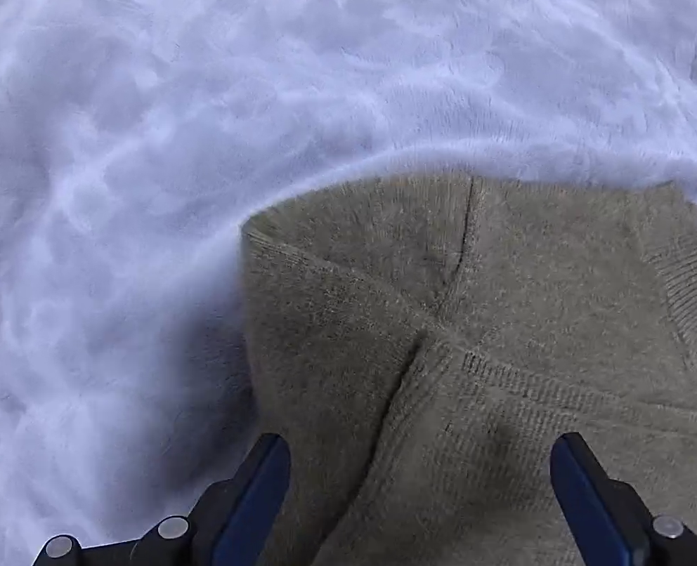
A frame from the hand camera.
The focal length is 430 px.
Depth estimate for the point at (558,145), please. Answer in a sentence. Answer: The image puts the point at (558,145) at a depth of 15.2 centimeters.
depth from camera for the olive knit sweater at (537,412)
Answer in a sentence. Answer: Looking through the camera, the olive knit sweater at (537,412) is about 12.6 centimeters away.
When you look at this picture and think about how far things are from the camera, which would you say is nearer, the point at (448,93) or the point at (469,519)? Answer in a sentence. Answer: Comparing how far the point at (448,93) and the point at (469,519) are from the camera, the nearer is the point at (469,519).
